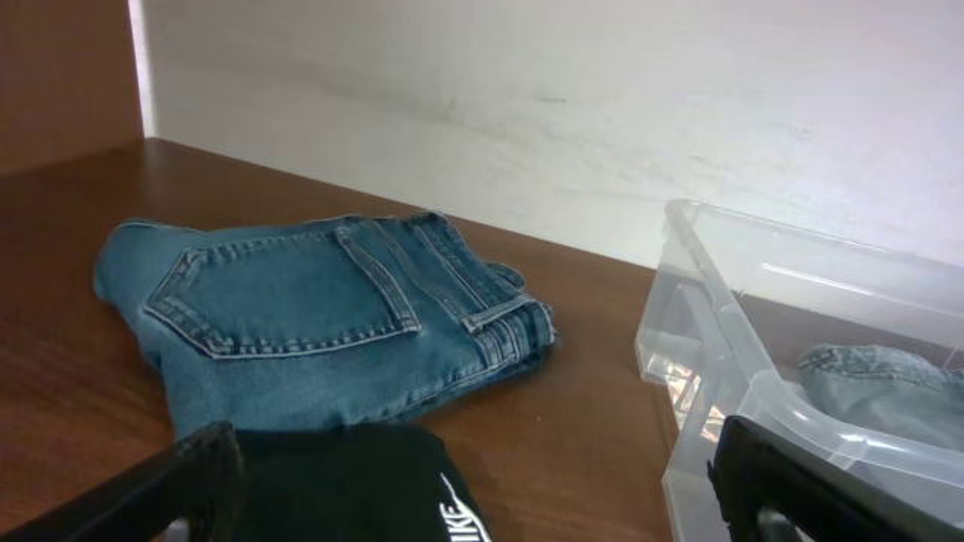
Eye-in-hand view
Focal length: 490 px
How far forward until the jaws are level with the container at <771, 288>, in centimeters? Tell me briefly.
Approx. 30.6 cm.
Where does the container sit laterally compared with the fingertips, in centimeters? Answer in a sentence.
It comes to 25.2 cm to the right.
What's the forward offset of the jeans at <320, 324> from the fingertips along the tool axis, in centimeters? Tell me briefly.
Still 19.3 cm.
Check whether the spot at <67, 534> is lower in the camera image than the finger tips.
Yes.
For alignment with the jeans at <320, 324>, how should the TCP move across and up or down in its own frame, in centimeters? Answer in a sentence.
To center the jeans at <320, 324> on the tool axis, the gripper moves 10.4 cm to the left and 9.4 cm down.
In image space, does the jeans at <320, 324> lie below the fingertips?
No.
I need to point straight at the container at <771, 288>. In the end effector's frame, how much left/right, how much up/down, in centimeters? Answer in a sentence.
Shift 25.2 cm to the right and 12.7 cm down.
